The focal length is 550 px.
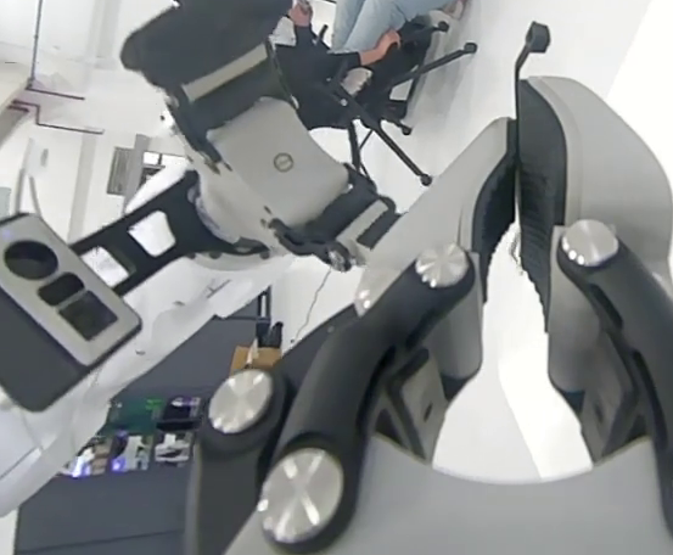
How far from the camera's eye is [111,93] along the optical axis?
768.9cm

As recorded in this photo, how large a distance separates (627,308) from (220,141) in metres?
0.220

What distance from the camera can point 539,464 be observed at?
20.85 inches

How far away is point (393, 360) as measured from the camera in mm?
80

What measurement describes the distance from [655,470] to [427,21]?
8.960 feet

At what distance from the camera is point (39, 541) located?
5.178 m

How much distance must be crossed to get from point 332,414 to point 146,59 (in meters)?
0.182

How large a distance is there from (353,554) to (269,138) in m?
0.223

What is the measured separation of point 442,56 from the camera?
248.9 centimetres

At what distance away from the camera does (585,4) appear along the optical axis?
4.745 feet

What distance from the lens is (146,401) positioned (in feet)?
16.676

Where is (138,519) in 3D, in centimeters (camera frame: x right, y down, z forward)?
(-123.8, 156.0, 518.5)

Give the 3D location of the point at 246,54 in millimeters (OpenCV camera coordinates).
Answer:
(-40, -96, 240)

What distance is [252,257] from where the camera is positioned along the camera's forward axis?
1.149 feet

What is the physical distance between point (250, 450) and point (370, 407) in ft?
0.047

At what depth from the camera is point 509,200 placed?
11.2cm

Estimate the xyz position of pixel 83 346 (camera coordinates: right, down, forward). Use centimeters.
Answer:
(-8.6, 1.8, 25.4)

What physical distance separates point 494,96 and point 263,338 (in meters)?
3.659
